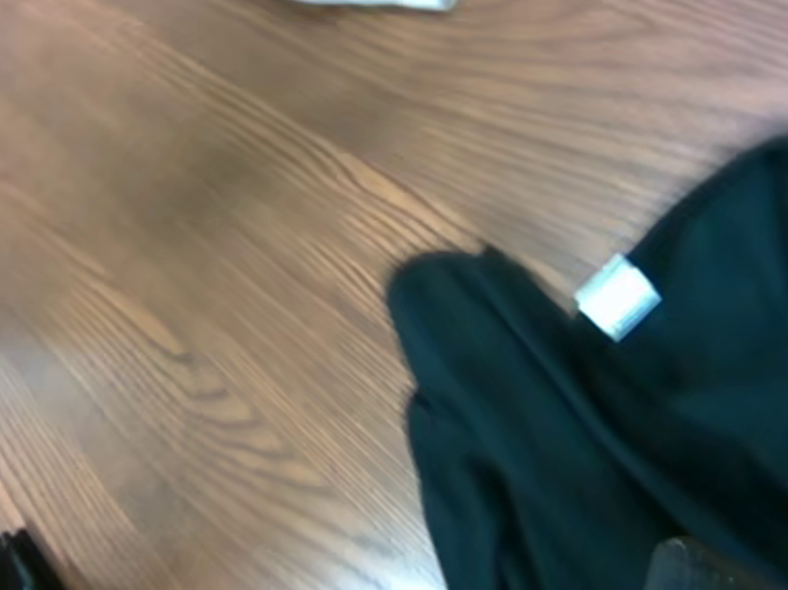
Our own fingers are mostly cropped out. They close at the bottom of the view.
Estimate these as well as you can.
The side-to-side move that centers the gripper on the black garment near x=778, y=428 is one hundred sixty-eight millimetres to the right.
Counting only the direction the gripper points, the black garment near x=778, y=428 is ahead of the jaw tips by one hundred forty-three millimetres.
